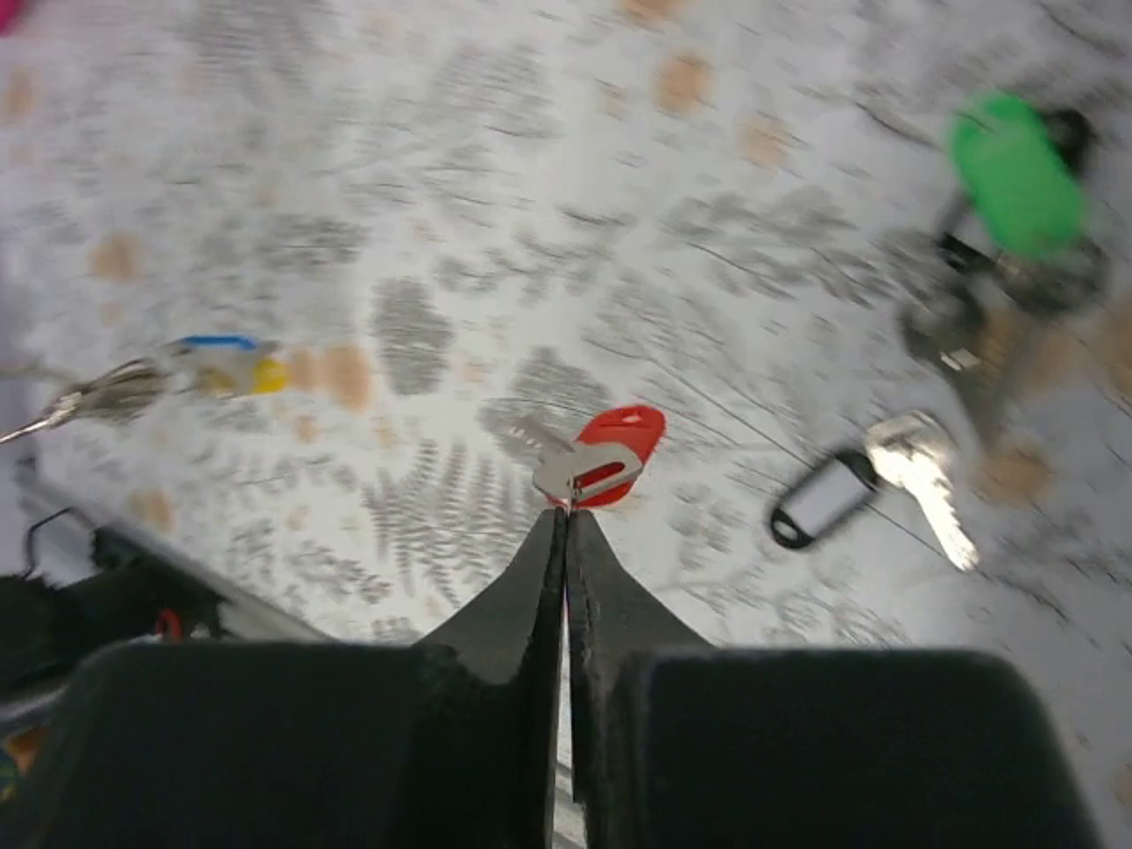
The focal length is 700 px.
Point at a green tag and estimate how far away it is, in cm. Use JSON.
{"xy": [1028, 198], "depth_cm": 19.2}
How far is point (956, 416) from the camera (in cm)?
22.0
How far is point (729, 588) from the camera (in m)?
0.279
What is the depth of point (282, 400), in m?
0.430
